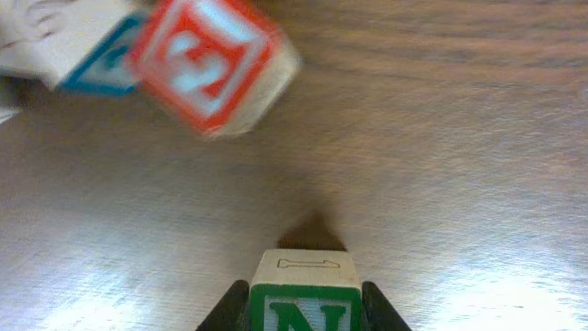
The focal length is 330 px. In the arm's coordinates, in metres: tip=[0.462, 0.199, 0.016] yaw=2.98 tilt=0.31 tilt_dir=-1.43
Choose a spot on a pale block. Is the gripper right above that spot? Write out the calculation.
Pale block: at (307, 287)
Going straight down, the gripper lands at: (302, 298)
Offset right in the image ≈ 0.003 m
Offset up in the image ≈ 0.012 m
Image right, in the arm's axes = (cos(yaw), sin(yaw)) = (cos(2.98), sin(2.98)) = (-0.987, 0.161)
Image up, in the arm's axes = (-sin(yaw), cos(yaw)) = (-0.161, -0.987)
Move = offset right * image right + offset up * image up = 0.003 * (-0.987, 0.161) + 0.012 * (-0.161, -0.987) = (-0.005, -0.011) m
Goal = tip + move = (0.462, 0.199) + (-0.005, -0.011) = (0.457, 0.188) m
Distance to move = sqrt((-0.005)^2 + (-0.011)^2) = 0.012 m
Lined up (within 0.02 m)? 0.012 < 0.02, so yes
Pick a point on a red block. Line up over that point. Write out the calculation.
Red block: at (213, 60)
Going straight down, the gripper lands at: (302, 298)
Offset right in the image ≈ -0.022 m
Offset up in the image ≈ 0.065 m
Image right, in the arm's axes = (cos(yaw), sin(yaw)) = (cos(2.98), sin(2.98)) = (-0.987, 0.161)
Image up, in the arm's axes = (-sin(yaw), cos(yaw)) = (-0.161, -0.987)
Move = offset right * image right + offset up * image up = -0.022 * (-0.987, 0.161) + 0.065 * (-0.161, -0.987) = (0.011, -0.068) m
Goal = tip + move = (0.462, 0.199) + (0.011, -0.068) = (0.473, 0.131) m
Distance to move = sqrt(0.011^2 + (-0.068)^2) = 0.069 m
Lined up before the move (within 0.02 m)? 0.069 >= 0.02, so no
